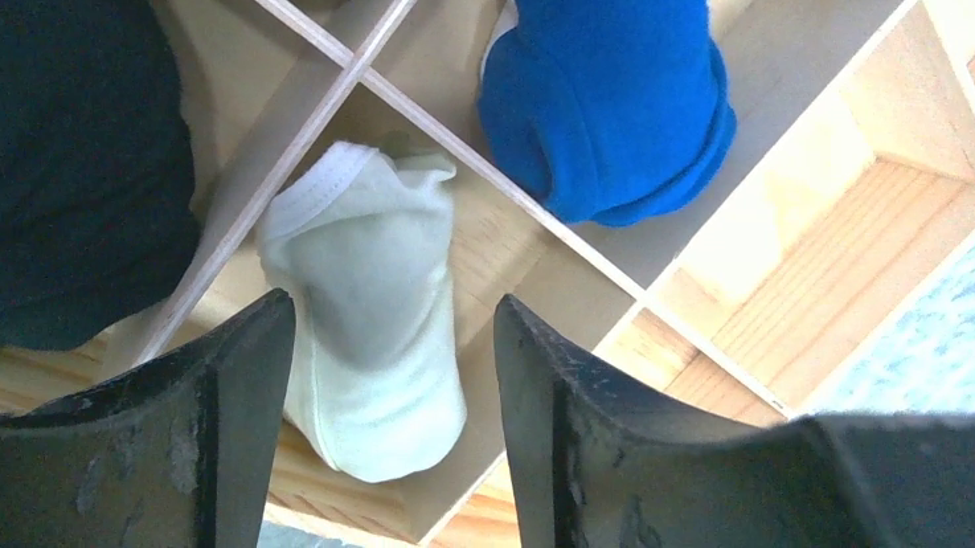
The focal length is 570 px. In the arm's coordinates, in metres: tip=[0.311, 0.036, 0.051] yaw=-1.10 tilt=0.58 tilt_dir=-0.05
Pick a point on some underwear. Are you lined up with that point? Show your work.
Underwear: at (367, 297)
Spot straight below the gripper: (393, 300)
Gap right in the image: about -0.006 m
Gap up in the image: about 0.003 m
Image right, in the arm's axes = (cos(yaw), sin(yaw)) = (cos(-1.10), sin(-1.10)) = (0.454, -0.891)
Image up, in the arm's axes = (-sin(yaw), cos(yaw)) = (0.891, 0.454)
Move = gap right * image right + gap up * image up = -0.006 * (0.454, -0.891) + 0.003 * (0.891, 0.454) = (0.000, 0.007) m
Target = tip + move = (0.311, 0.036) + (0.000, 0.007) = (0.311, 0.043) m
Distance to move = sqrt(0.000^2 + 0.007^2) = 0.007 m
Lined up (within 0.02 m)? 0.007 < 0.02, so yes
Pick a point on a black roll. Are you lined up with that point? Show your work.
Black roll: at (3, 138)
Spot straight below the gripper: (393, 300)
Gap right in the image: about -0.073 m
Gap up in the image: about 0.051 m
Image right, in the arm's axes = (cos(yaw), sin(yaw)) = (cos(-1.10), sin(-1.10)) = (0.454, -0.891)
Image up, in the arm's axes = (-sin(yaw), cos(yaw)) = (0.891, 0.454)
Move = gap right * image right + gap up * image up = -0.073 * (0.454, -0.891) + 0.051 * (0.891, 0.454) = (0.012, 0.088) m
Target = tip + move = (0.311, 0.036) + (0.012, 0.088) = (0.323, 0.124) m
Distance to move = sqrt(0.012^2 + 0.088^2) = 0.089 m
Lined up (within 0.02 m)? 0.089 >= 0.02, so no
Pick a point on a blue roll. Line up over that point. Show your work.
Blue roll: at (613, 72)
Spot straight below the gripper: (393, 300)
Gap right in the image: about 0.051 m
Gap up in the image: about 0.058 m
Image right, in the arm's axes = (cos(yaw), sin(yaw)) = (cos(-1.10), sin(-1.10)) = (0.454, -0.891)
Image up, in the arm's axes = (-sin(yaw), cos(yaw)) = (0.891, 0.454)
Move = gap right * image right + gap up * image up = 0.051 * (0.454, -0.891) + 0.058 * (0.891, 0.454) = (0.075, -0.019) m
Target = tip + move = (0.311, 0.036) + (0.075, -0.019) = (0.386, 0.017) m
Distance to move = sqrt(0.075^2 + (-0.019)^2) = 0.077 m
Lined up already (within 0.02 m)? 0.077 >= 0.02, so no
